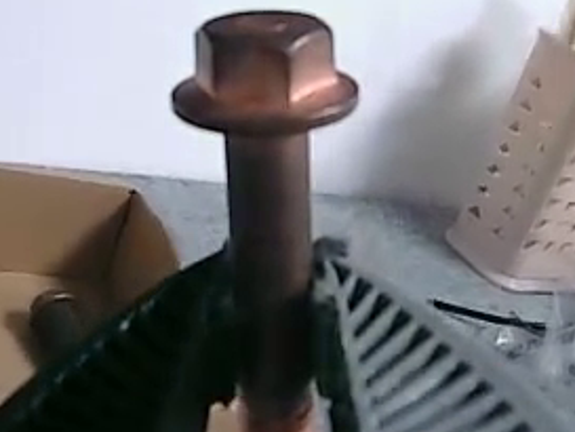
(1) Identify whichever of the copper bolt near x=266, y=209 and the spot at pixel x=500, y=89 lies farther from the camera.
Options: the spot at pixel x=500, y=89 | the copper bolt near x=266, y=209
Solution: the spot at pixel x=500, y=89
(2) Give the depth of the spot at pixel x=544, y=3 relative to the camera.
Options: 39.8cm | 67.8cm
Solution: 67.8cm
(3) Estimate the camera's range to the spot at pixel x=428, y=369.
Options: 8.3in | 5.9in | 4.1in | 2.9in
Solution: 4.1in
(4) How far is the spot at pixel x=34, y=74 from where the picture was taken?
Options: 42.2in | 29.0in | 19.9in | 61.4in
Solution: 19.9in
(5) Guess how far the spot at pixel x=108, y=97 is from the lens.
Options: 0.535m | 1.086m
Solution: 0.535m
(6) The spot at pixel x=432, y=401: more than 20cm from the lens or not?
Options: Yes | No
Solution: No
